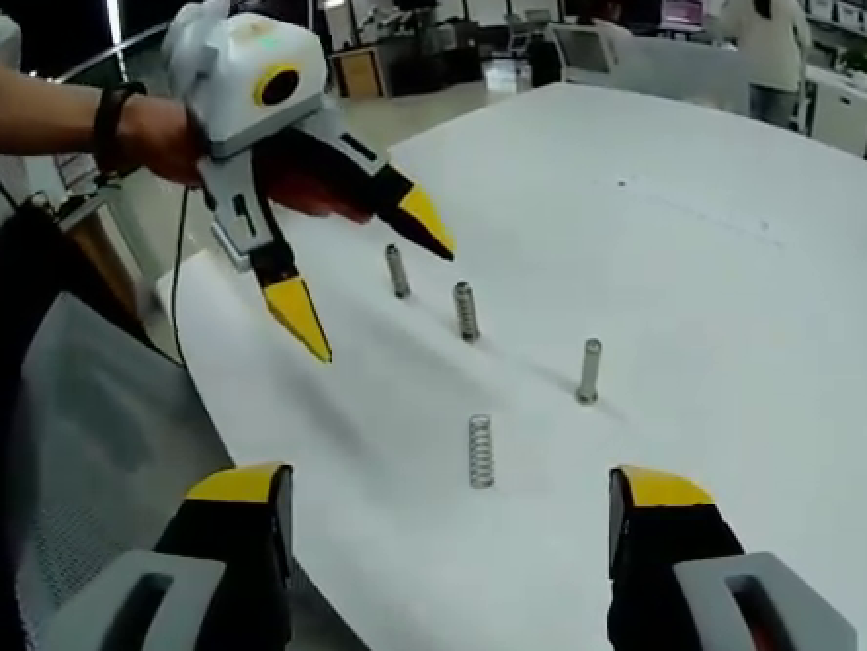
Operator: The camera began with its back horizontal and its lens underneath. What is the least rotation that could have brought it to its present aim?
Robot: Approx. 48°.
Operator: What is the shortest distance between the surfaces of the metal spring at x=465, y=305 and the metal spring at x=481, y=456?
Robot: Approx. 8.0 cm.
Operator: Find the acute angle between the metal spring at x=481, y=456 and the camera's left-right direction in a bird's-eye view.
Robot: Approx. 86°.
